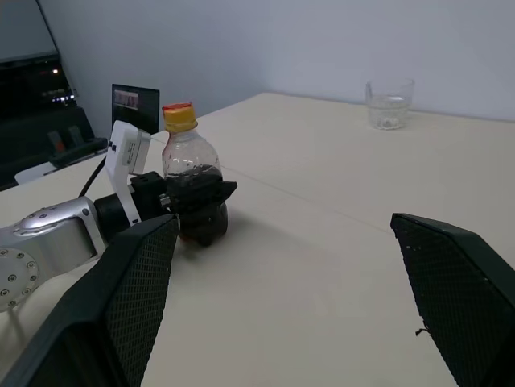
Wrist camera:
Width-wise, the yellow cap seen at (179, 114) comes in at 3 cm.
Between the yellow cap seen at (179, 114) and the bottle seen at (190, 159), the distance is 5 cm.
